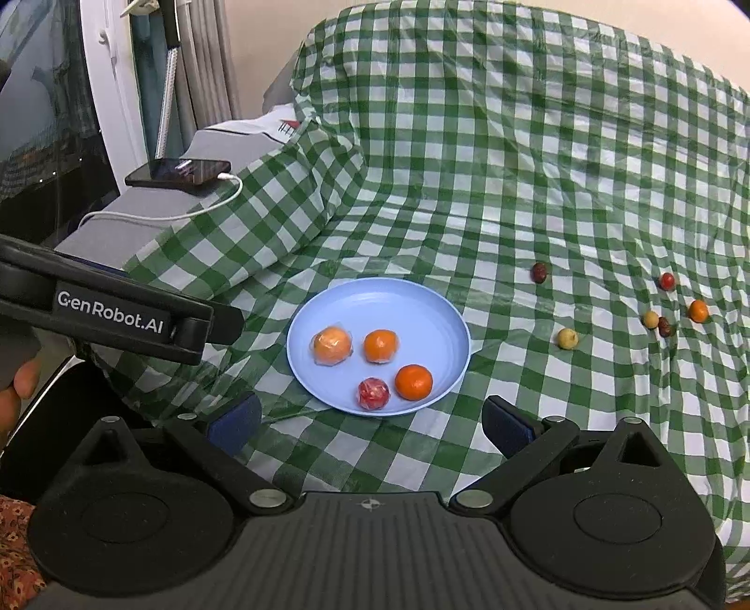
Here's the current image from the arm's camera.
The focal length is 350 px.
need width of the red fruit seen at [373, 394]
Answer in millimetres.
Best guess: 30 mm.
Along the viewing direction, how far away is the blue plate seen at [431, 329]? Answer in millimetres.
Depth: 409 mm.
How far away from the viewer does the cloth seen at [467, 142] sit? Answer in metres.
It's about 0.608 m away.
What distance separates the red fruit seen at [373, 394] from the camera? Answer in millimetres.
The red fruit seen at [373, 394] sits about 327 mm away.
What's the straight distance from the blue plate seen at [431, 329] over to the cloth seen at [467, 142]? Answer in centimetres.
That's roughly 41.9 cm.
